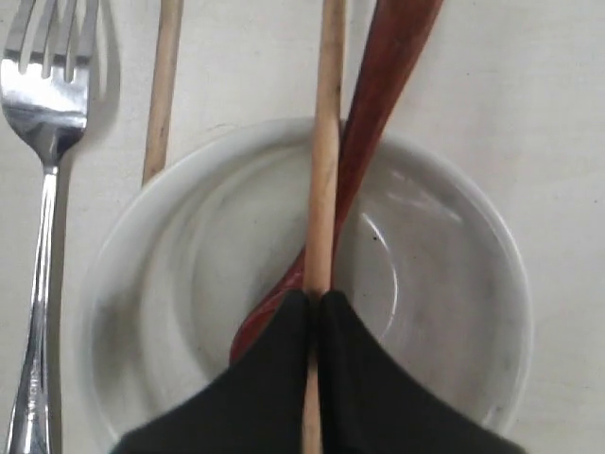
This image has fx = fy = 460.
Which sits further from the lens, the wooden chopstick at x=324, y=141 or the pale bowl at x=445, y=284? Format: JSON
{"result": "pale bowl"}

